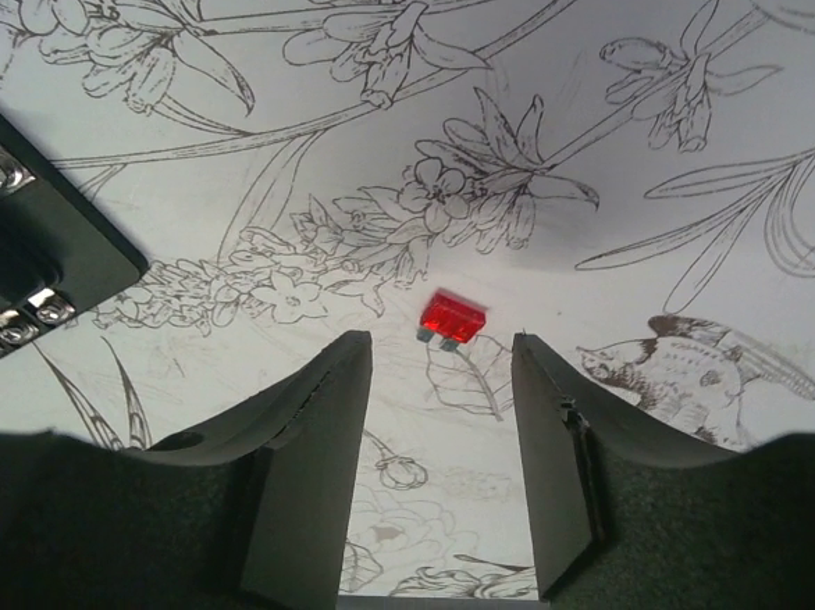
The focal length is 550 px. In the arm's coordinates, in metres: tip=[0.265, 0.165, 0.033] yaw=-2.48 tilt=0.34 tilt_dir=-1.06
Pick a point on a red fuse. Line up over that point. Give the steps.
Red fuse: at (452, 318)
Spot straight below the gripper: (426, 293)
Offset right in the picture ≈ 0.008 m
Offset up in the picture ≈ -0.008 m
Picture right, in the arm's axes = (cos(yaw), sin(yaw)) = (cos(-2.48), sin(-2.48)) = (-0.789, -0.614)
Picture up, in the arm's axes = (-sin(yaw), cos(yaw)) = (0.614, -0.789)
Move = offset right · picture right + offset up · picture up = 0.008 · (-0.789, -0.614) + (-0.008) · (0.614, -0.789) = (-0.011, 0.001) m
New position = tip + move = (0.265, 0.165) + (-0.011, 0.001) = (0.254, 0.166) m
Length of the move = √((-0.011)² + 0.001²) = 0.011 m
Lined up already (within 0.02 m)? 0.011 < 0.02, so yes
